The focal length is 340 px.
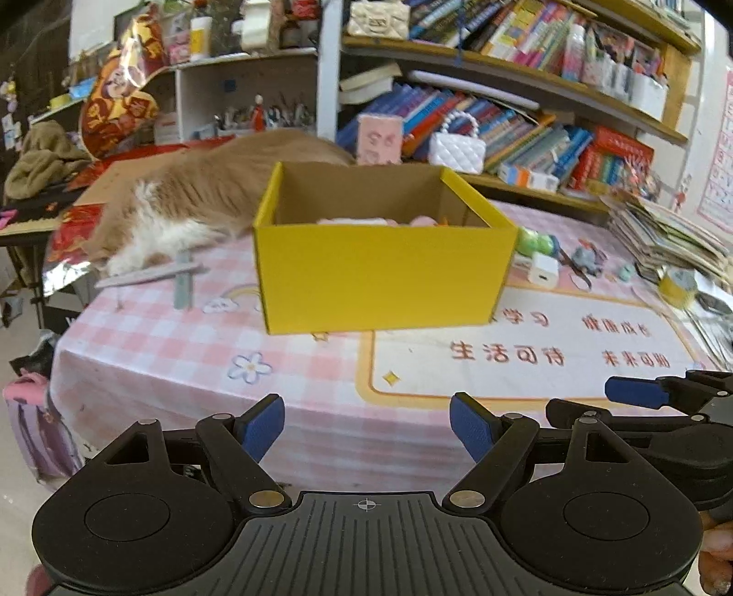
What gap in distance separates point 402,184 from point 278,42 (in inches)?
20.51

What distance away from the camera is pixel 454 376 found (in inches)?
12.04

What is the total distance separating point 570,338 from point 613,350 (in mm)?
67

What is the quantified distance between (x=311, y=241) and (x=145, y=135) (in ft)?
3.127

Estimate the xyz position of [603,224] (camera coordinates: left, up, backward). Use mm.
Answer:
(-618, 241, -728)

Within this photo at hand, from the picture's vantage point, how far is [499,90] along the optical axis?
662 mm

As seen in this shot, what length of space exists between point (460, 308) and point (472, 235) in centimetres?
8.5

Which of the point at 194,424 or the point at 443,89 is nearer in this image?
the point at 194,424

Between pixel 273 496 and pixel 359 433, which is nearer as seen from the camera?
pixel 273 496

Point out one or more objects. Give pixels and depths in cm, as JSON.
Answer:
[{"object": "pink checked table", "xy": [183, 358], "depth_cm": 29.5}, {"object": "yellow cardboard box", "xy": [380, 271], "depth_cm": 29.8}]

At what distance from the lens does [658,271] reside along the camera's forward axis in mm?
521

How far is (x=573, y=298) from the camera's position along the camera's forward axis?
1.405 feet

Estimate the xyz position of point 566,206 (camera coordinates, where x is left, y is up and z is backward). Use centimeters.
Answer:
(-49.8, 27.7, -73.2)

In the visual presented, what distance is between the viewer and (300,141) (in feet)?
1.866

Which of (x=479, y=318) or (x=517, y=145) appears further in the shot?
(x=517, y=145)

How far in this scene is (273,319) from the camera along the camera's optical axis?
31.7 cm

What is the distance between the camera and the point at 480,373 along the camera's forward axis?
311 mm

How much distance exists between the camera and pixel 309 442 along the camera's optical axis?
0.934 feet
